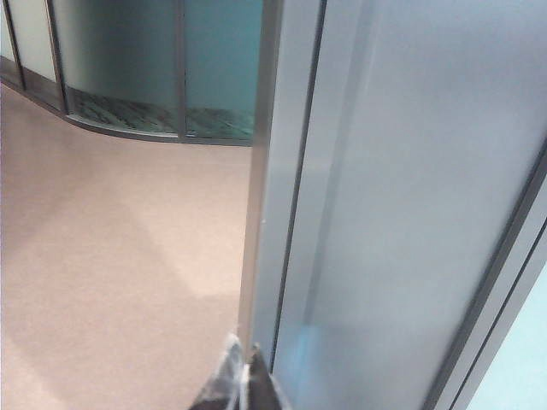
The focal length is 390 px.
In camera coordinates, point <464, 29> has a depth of 29.1 centimetres.
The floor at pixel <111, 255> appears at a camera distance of 164.1 centimetres.
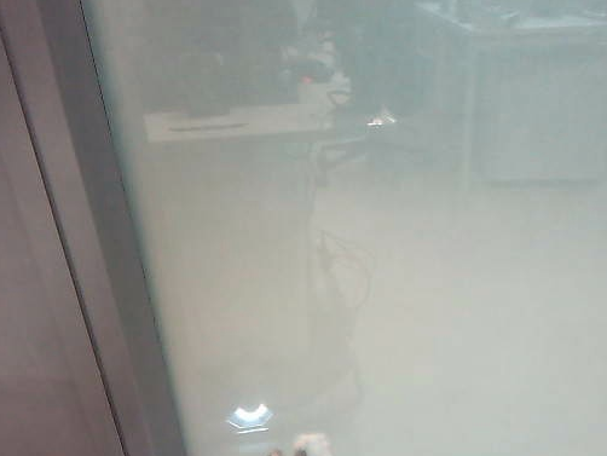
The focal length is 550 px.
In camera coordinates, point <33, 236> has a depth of 45.3 centimetres.
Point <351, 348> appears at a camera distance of 48.8 centimetres.
